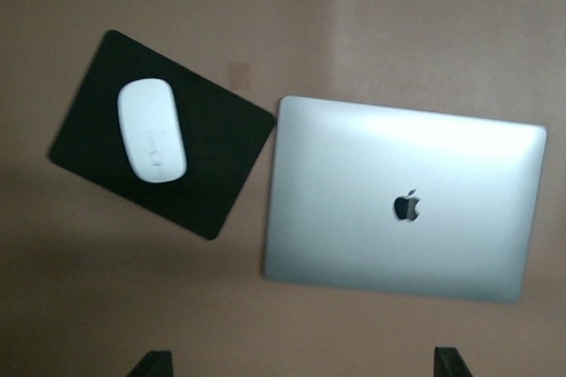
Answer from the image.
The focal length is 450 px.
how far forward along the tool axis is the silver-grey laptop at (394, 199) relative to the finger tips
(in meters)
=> Approx. 0.344 meters.
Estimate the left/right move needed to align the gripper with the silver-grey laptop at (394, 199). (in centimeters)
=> 7.9 centimeters to the right, approximately.
